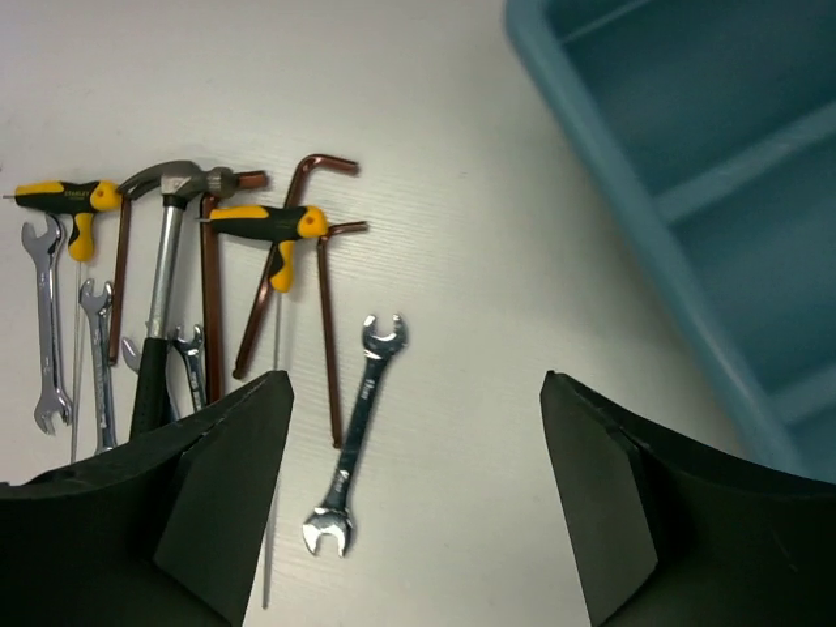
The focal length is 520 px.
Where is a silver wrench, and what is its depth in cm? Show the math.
Location: (357, 436)
Edges: (326, 534), (382, 336)
Size in the image = √((382 − 326)² + (534 − 336)²) = 206 px
True size ≈ 12.9 cm
Depth = focal length × true size / size in the image = 520 × 12.9 / 206 = 32.6 cm
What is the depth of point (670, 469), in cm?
7.5
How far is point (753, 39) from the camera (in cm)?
31.2
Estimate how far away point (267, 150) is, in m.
0.350
